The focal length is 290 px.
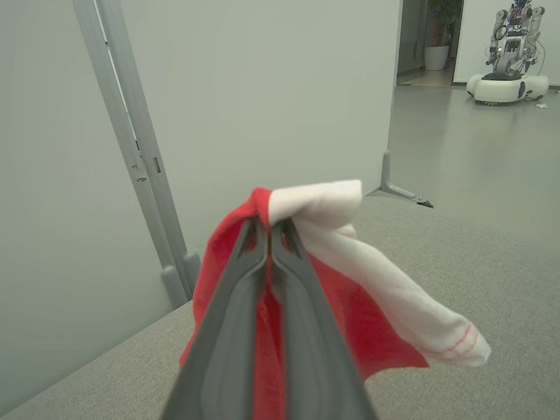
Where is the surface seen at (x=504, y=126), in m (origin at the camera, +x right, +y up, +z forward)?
(1.759, 0.656, 2.268)

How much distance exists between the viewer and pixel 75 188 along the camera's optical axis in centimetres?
46.5

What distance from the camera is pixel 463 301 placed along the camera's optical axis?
1.216 feet

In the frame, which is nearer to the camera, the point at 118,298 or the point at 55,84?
the point at 55,84

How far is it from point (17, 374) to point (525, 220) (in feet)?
5.471

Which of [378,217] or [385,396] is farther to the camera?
[378,217]

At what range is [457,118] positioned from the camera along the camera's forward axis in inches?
102.46

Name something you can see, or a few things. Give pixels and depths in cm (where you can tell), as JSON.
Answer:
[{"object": "sleeve", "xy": [394, 303]}, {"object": "open floor", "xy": [498, 158], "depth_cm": 177.4}, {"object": "partition", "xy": [265, 88], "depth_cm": 68.5}]

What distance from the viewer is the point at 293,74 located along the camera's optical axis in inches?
28.84

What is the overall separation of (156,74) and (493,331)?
0.638 m

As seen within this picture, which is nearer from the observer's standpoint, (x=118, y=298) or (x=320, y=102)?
(x=118, y=298)

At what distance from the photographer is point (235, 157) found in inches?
27.10

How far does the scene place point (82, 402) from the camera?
0.898 ft

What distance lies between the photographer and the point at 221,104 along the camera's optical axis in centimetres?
62.1

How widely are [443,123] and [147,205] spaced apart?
2.629m

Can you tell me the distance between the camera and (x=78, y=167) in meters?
0.458

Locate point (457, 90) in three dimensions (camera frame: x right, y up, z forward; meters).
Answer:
(2.147, 1.450, 3.495)

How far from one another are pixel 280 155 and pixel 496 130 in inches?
87.02
